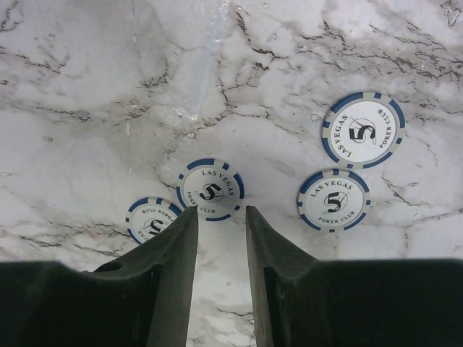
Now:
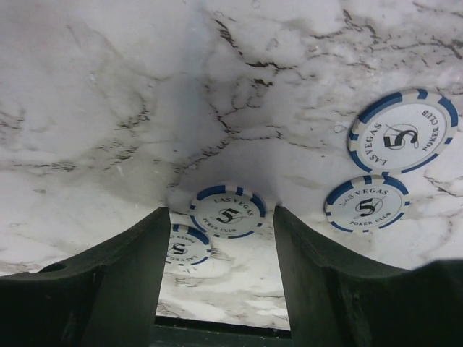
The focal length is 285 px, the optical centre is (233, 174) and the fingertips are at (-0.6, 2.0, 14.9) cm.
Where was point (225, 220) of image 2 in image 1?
[207, 197]
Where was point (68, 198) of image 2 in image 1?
[70, 151]
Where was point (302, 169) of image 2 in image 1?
[282, 153]
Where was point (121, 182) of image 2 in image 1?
[125, 141]
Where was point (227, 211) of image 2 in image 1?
[211, 186]
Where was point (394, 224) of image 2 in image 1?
[357, 227]
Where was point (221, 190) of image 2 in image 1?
[210, 163]
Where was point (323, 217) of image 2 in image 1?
[294, 211]
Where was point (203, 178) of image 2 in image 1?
[197, 148]
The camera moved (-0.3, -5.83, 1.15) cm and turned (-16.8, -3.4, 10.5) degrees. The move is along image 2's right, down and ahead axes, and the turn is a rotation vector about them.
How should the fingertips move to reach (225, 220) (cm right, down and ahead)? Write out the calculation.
In image 1: (207, 197)
Lens distortion: small
Without the rotation = (207, 197) rotated by (16.8, 3.4, -10.5) degrees = (221, 116)
Shift in y = 116 - 220 = -104 px
Pixels from centre = 116 - 174 = -58 px
Depth = (focal length × move down - pixels from centre × move ahead) / shift = (285 × (-5.83) - (-58) × 1.15) / (-104) = (-1661.55 - (-66.7)) / (-104) = -1594.85 / (-104) = 15.3 cm
Right of the camera = (x - centre x) × depth / focal length = (225 - 233) × 15.3 / 285 = -0.4 cm
Down from the camera = (y - centre y) × depth / focal length = (220 - 174) × 15.3 / 285 = 2.5 cm
From the fingertips = (right, down, depth) - fingertips = (-0.4, 2.5, 15.3) - (-0.6, 2.0, 14.9) = (0.2, 0.5, 0.4) cm
Would closing now pinch that exact spot? yes
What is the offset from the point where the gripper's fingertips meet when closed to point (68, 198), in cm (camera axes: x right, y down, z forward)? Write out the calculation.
In image 1: (70, 151)
Lens distortion: small
Without the rotation = (70, 151) rotated by (16.8, 3.4, -10.5) degrees = (75, 95)
Shift in y = 95 - 198 = -103 px
Pixels from centre = 95 - 174 = -79 px
Depth = (focal length × move down - pixels from centre × move ahead) / shift = (285 × (-5.83) - (-79) × 1.15) / (-103) = (-1661.55 - (-90.85)) / (-103) = -1570.7 / (-103) = 15.2 cm
Right of the camera = (x - centre x) × depth / focal length = (68 - 233) × 15.2 / 285 = -8.8 cm
Down from the camera = (y - centre y) × depth / focal length = (198 - 174) × 15.2 / 285 = 1.3 cm
From the fingertips = (right, down, depth) - fingertips = (-8.8, 1.3, 15.2) - (-0.6, 2.0, 14.9) = (-8.2, -0.7, 0.3) cm
Would closing now pinch that exact spot? no
